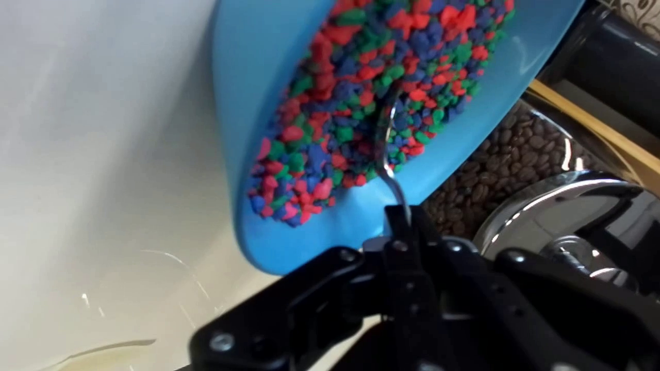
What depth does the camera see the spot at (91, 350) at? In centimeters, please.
23.0 centimeters

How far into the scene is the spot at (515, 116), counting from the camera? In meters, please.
0.239 meters

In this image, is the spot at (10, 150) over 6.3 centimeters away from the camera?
Yes

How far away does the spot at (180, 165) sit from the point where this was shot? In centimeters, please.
16.9 centimeters

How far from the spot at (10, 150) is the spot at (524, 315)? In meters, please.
0.150 meters

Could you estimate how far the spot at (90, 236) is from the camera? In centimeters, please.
16.3 centimeters

